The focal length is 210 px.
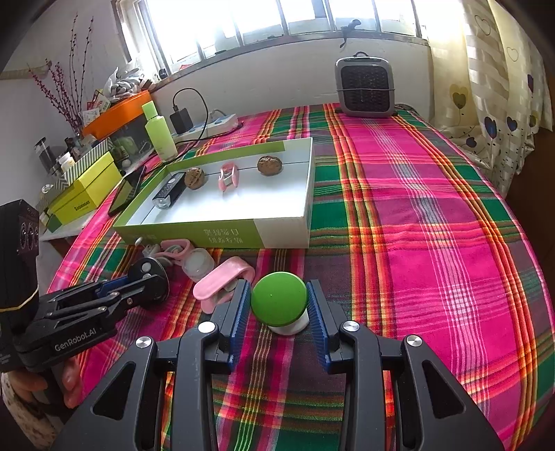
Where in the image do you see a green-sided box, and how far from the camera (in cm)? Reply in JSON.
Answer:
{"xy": [215, 232], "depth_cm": 17.7}

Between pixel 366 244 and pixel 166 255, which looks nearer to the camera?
pixel 366 244

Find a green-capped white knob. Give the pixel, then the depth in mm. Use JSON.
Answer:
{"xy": [279, 300], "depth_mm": 102}

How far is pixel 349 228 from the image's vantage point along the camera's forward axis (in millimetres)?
177

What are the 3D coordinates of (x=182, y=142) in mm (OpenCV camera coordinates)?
(-249, -243, 500)

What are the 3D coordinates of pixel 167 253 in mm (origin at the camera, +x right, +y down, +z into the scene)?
(-103, 20, 185)

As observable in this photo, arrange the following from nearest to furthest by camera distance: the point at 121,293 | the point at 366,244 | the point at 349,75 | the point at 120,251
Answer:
the point at 121,293 → the point at 366,244 → the point at 120,251 → the point at 349,75

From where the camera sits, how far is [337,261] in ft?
0.52

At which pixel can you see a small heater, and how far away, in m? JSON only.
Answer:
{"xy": [365, 86], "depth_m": 0.313}

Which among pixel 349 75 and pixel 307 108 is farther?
pixel 307 108

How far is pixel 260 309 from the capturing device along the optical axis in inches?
4.03

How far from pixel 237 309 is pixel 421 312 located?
119mm

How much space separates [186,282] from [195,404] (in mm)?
150

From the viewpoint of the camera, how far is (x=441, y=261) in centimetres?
13.0

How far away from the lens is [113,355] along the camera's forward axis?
0.13 meters

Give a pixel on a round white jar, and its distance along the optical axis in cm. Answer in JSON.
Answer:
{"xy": [197, 263], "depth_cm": 16.8}

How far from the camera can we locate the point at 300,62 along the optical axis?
47.1 cm

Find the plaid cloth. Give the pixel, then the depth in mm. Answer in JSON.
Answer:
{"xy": [416, 243], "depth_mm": 149}

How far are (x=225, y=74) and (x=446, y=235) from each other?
696 millimetres

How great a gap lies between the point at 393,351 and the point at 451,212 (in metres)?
0.17

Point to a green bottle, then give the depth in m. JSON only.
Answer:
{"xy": [160, 132], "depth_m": 0.391}

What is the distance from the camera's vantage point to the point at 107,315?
0.09m

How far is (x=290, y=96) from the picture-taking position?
555mm
